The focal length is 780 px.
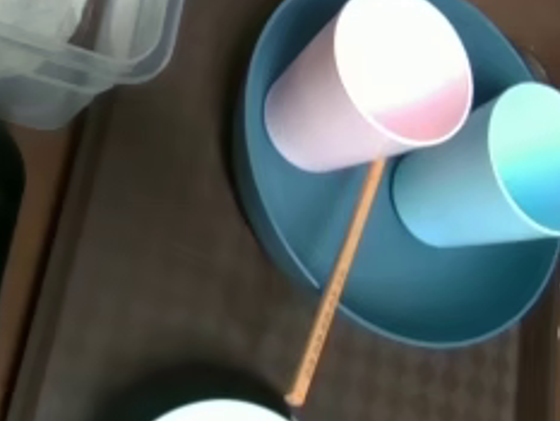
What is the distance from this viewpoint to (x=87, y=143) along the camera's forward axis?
1.216ft

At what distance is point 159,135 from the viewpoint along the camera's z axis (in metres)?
0.393

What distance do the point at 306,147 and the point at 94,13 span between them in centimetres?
12.6

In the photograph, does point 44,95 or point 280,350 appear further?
point 280,350

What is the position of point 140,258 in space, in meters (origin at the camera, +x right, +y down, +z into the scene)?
(-0.068, 0.023, 0.372)

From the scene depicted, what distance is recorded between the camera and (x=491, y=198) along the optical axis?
389 millimetres

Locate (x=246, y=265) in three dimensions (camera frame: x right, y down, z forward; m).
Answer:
(-0.019, 0.028, 0.402)

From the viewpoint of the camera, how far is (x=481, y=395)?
464 millimetres

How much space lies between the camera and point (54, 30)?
35.8 centimetres

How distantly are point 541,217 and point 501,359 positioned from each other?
10.1 cm

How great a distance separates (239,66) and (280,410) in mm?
182

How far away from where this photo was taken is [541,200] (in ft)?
1.402

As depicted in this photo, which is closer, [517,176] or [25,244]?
[25,244]

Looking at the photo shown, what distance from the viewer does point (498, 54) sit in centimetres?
47.0

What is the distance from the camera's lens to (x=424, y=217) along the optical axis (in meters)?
0.441

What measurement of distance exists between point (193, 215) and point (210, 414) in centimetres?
10.6

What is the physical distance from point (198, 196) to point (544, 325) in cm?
23.3

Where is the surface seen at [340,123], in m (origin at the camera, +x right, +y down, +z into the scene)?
(0.025, -0.039, 0.364)

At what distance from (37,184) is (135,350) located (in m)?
0.091

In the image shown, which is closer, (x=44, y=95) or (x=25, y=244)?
(x=44, y=95)

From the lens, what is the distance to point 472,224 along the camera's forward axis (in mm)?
415

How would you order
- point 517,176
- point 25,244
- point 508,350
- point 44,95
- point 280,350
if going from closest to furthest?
point 44,95 < point 25,244 < point 280,350 < point 517,176 < point 508,350

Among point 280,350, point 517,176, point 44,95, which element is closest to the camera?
point 44,95
